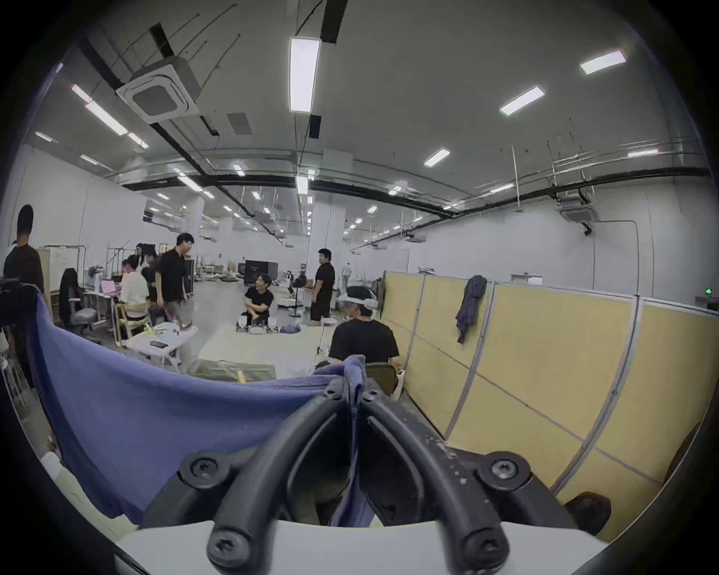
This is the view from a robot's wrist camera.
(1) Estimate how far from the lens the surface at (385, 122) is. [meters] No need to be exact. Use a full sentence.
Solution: The distance from the camera to the surface at (385, 122) is 4.3 m.
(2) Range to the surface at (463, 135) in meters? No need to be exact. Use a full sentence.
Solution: The range from the camera to the surface at (463, 135) is 4.0 m.
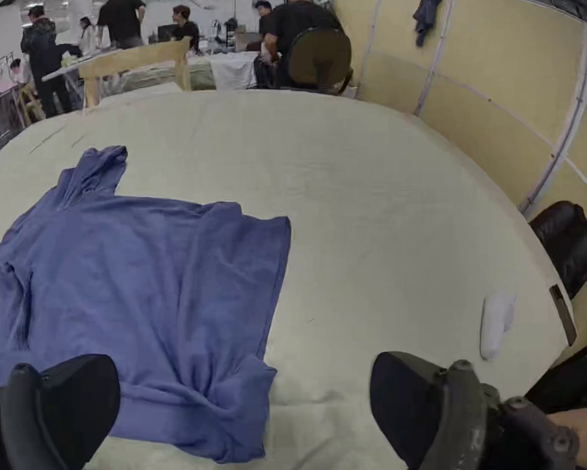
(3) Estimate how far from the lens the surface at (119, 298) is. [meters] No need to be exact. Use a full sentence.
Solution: The distance from the camera to the surface at (119, 298) is 0.2 m.
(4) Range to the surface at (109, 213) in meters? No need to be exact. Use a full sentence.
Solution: The range from the camera to the surface at (109, 213) is 0.3 m.
